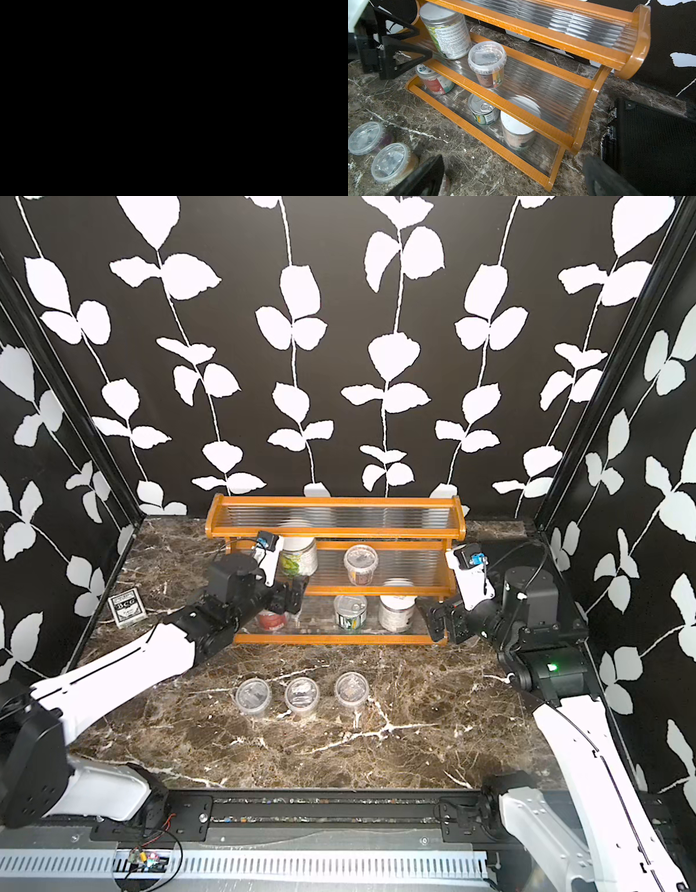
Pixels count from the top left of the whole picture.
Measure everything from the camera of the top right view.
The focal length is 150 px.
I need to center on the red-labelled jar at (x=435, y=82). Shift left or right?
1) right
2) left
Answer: 2
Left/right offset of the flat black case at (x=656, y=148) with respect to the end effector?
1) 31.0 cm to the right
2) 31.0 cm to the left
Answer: 1
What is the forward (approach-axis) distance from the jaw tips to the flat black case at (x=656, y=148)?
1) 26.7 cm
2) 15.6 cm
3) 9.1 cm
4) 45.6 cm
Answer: 2
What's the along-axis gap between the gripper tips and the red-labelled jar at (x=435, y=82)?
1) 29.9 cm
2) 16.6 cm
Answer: 1
